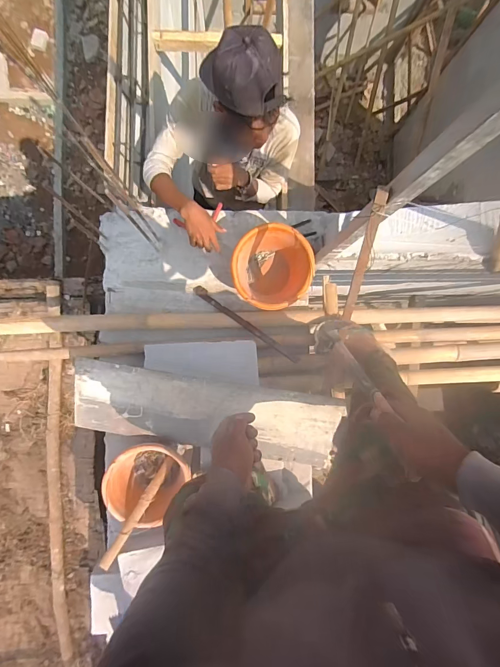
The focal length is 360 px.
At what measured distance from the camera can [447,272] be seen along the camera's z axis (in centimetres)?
171.8

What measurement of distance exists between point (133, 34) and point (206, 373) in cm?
133.1

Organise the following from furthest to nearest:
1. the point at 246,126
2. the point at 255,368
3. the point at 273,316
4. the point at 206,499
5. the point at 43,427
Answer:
the point at 43,427, the point at 273,316, the point at 255,368, the point at 246,126, the point at 206,499

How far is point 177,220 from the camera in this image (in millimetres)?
1267

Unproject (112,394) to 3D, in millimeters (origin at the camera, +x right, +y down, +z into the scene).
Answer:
(-404, 180, 1060)

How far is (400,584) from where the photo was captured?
25.5 cm

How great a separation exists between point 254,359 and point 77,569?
4.847 feet

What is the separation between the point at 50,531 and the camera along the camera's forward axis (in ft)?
5.445

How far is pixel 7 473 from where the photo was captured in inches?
70.23

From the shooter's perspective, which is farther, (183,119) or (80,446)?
(80,446)

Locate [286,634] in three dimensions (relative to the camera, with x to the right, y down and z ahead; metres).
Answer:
(0.025, 0.212, 0.254)

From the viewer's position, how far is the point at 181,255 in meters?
1.270

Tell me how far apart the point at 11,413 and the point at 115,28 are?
1676 mm

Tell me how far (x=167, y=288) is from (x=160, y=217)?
0.818ft

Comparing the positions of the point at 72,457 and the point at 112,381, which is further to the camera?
the point at 72,457

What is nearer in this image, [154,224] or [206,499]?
[206,499]

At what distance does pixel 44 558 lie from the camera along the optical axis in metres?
1.774

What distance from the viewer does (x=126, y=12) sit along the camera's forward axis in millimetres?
1379

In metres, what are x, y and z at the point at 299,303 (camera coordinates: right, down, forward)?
(0.179, -0.110, 1.306)

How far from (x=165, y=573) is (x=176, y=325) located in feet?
2.826

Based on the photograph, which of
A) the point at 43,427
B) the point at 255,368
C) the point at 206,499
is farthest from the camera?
the point at 43,427

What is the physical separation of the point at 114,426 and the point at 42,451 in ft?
2.785

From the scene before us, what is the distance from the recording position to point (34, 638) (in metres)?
1.781
